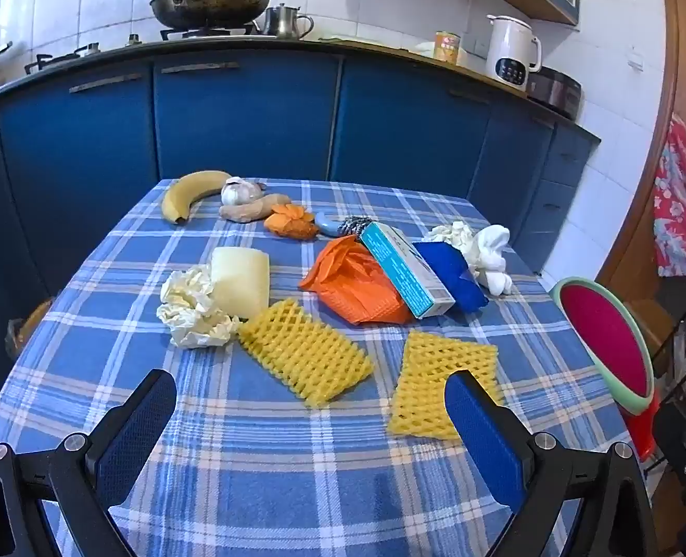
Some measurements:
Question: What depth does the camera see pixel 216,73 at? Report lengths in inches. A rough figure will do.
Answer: 19 in

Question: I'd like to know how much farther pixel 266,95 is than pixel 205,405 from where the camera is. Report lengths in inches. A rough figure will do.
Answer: 15 in

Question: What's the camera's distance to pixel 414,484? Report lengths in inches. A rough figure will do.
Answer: 6 in

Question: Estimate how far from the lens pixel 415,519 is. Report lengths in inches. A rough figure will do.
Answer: 6 in

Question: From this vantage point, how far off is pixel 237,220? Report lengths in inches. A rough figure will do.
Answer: 15 in

